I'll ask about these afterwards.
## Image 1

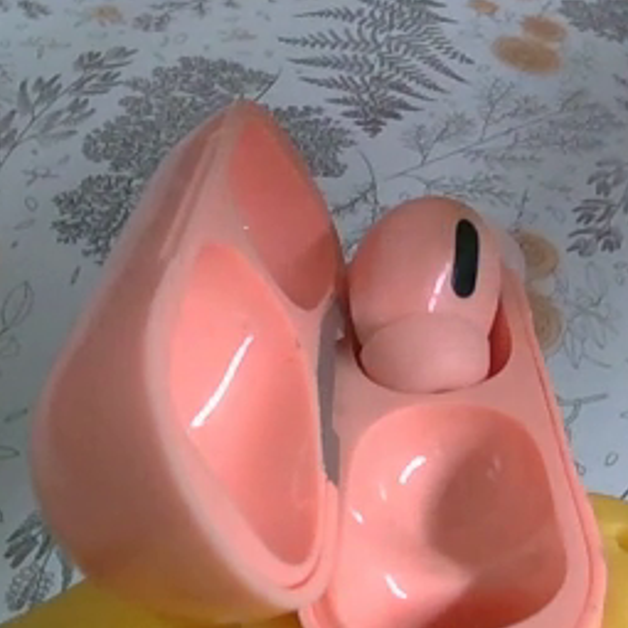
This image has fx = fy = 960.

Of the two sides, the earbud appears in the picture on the right.
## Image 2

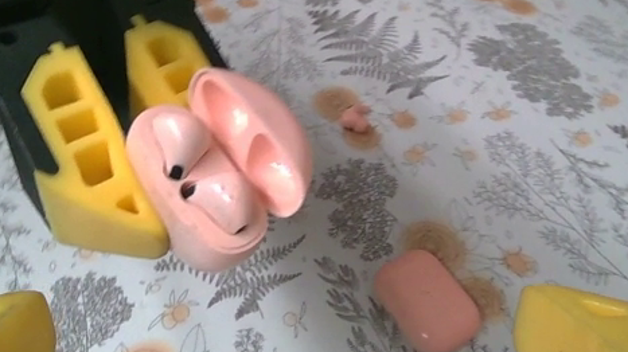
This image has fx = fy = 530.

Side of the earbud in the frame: left.
